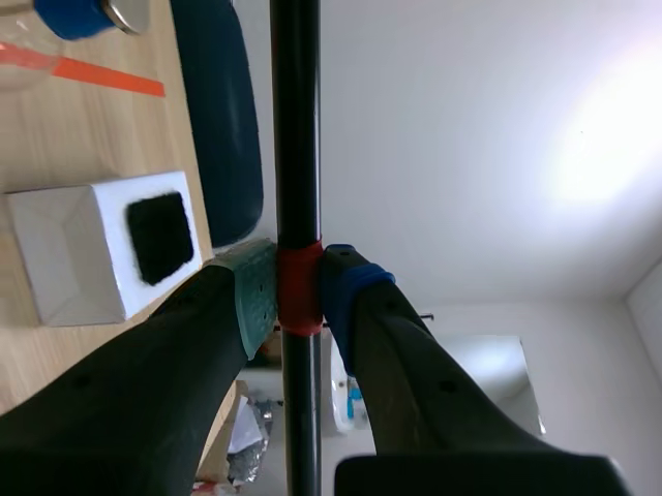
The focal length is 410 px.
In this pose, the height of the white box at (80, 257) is 80 mm.
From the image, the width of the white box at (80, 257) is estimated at 156 mm.
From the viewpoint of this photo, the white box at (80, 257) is 319 mm away.
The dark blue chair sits 667 mm from the camera.
